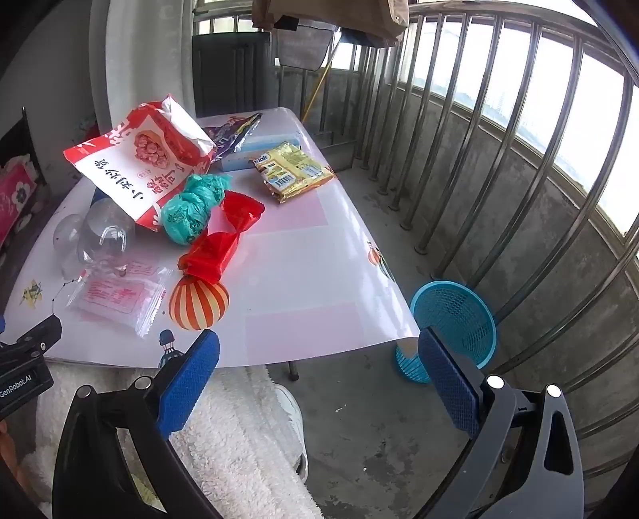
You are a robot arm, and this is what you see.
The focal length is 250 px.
the surface at (235, 395) depth = 18.2cm
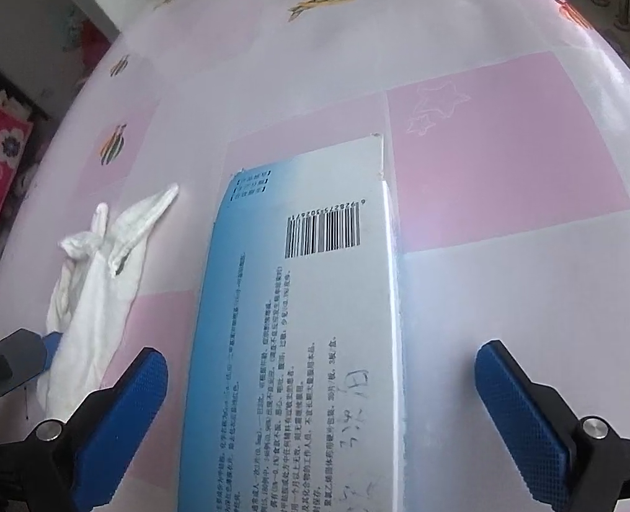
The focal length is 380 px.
the surface at (451, 131) depth = 17.1cm
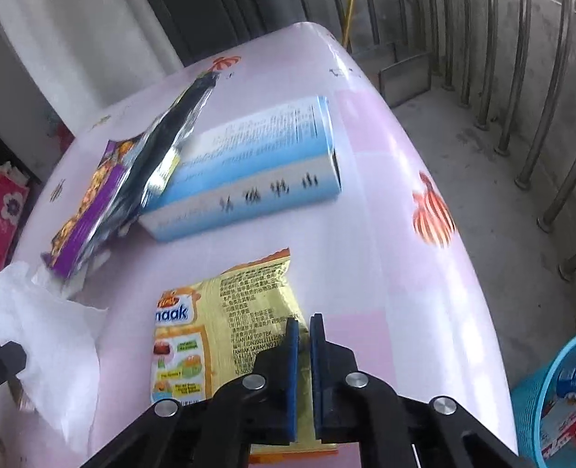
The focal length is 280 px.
the surface at (343, 339) depth = 12.8cm
